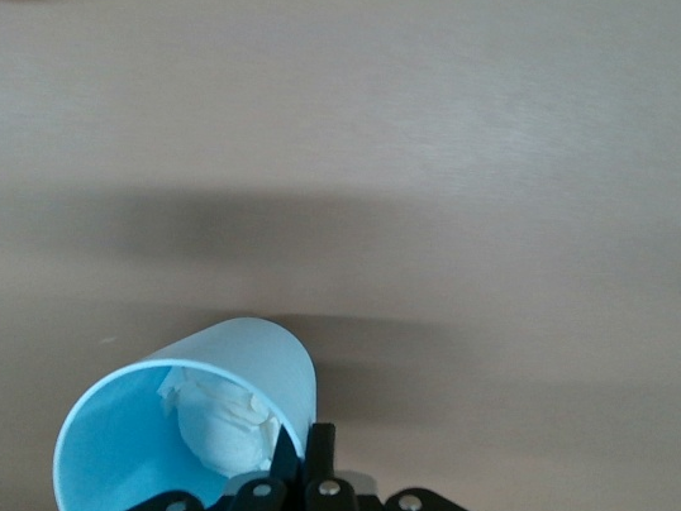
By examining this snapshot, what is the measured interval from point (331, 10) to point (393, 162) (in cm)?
6.6

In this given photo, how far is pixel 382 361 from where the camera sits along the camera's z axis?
223mm

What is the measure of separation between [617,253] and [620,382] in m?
0.060

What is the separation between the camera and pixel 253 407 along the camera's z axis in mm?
203

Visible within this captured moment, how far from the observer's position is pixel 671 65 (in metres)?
0.196

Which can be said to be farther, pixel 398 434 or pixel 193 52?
pixel 398 434

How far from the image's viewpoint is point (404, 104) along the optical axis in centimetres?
20.4

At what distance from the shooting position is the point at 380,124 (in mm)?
206

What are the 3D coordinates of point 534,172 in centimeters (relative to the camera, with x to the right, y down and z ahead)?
(8.2, -3.5, 20.6)

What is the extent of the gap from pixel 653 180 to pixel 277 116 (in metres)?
0.160

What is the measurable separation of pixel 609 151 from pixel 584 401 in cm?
11.2

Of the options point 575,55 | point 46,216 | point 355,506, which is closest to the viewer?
point 355,506

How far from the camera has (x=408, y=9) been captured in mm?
198

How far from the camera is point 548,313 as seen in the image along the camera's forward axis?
0.216 metres

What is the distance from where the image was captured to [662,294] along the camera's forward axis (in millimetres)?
212

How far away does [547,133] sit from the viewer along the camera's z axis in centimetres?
20.3

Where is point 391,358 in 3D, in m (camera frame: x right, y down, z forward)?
(0.023, 0.047, 0.223)

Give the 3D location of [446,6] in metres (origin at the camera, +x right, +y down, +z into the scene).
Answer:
(0.042, -0.099, 0.197)

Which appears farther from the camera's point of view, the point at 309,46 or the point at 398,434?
the point at 398,434

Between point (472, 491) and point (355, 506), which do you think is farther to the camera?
point (472, 491)

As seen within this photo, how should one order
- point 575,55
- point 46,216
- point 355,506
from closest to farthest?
1. point 355,506
2. point 575,55
3. point 46,216

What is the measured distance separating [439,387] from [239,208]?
122 millimetres

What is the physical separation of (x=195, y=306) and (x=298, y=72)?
11.2cm
